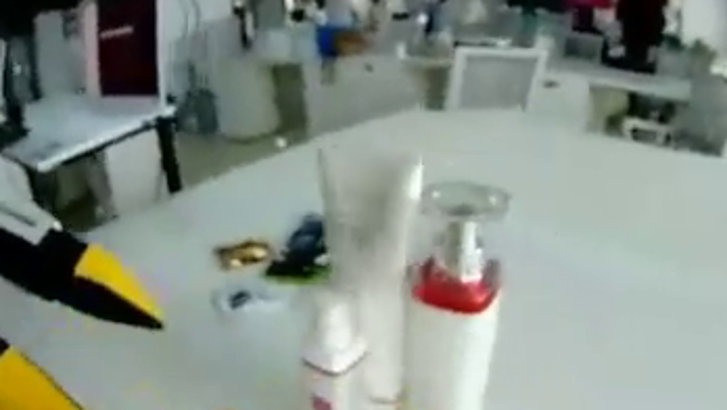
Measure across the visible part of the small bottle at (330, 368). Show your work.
Physical size ≈ 2.9 cm
Edge pixels: (304, 366), (359, 371)
Size in pixels = √((359 - 304)² + (371 - 366)²) = 55 px
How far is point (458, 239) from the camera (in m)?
0.188
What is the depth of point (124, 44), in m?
0.697
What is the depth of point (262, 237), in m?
0.535
